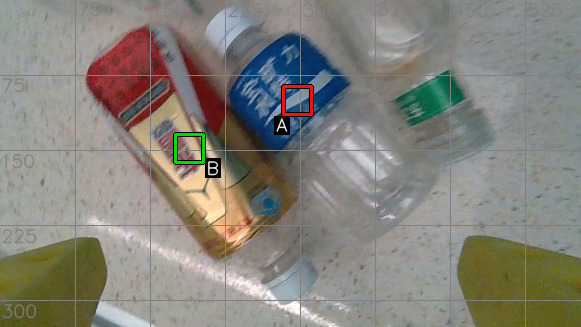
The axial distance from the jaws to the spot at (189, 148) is 109 millimeters.
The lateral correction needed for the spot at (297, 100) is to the right.
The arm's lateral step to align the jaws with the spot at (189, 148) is 49 millimeters left.
